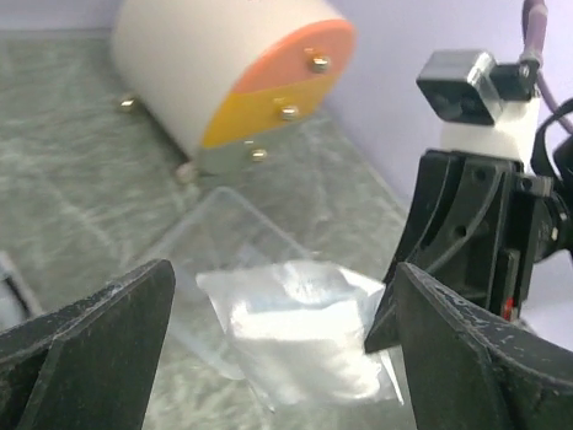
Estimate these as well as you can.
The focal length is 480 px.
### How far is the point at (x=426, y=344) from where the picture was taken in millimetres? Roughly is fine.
Looks like 112 millimeters.

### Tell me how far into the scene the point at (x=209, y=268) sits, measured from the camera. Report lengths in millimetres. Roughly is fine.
Roughly 555 millimeters.

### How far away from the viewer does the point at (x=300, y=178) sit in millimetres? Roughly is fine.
Approximately 744 millimeters.

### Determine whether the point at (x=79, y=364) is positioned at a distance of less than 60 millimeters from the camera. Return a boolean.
false

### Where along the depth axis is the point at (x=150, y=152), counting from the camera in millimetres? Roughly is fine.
It's about 612 millimeters away.

